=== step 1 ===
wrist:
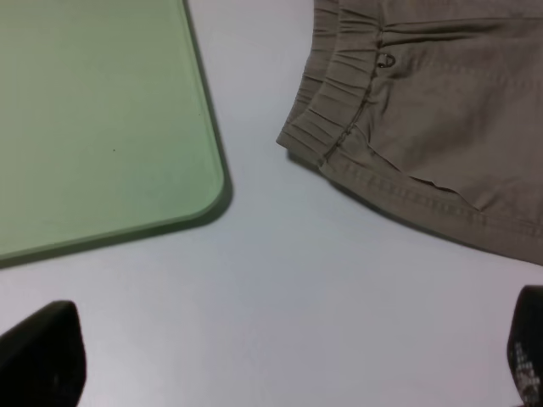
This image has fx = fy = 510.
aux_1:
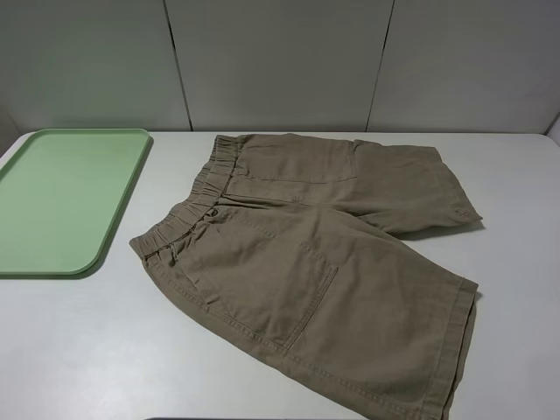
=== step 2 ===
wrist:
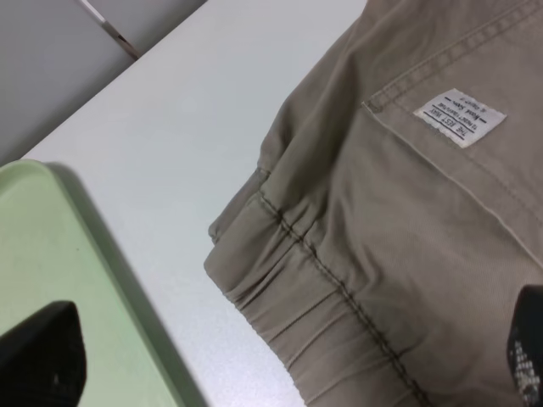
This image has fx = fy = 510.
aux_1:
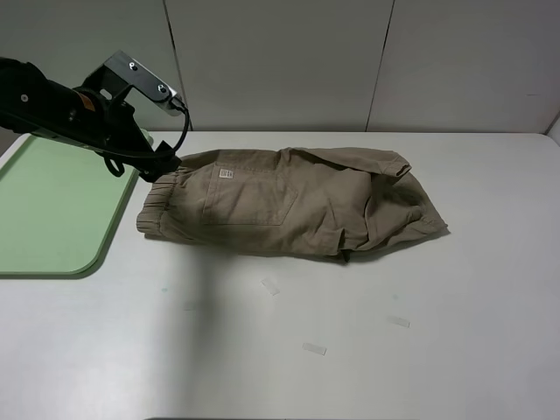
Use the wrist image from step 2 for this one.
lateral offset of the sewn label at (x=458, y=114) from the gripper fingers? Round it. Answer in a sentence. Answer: In the left-right direction, the sewn label at (x=458, y=114) is displaced from the claw by 8 cm to the right.
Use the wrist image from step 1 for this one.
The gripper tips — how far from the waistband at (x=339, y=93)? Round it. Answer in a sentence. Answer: The Euclidean distance from the gripper fingertips to the waistband at (x=339, y=93) is 34 cm.
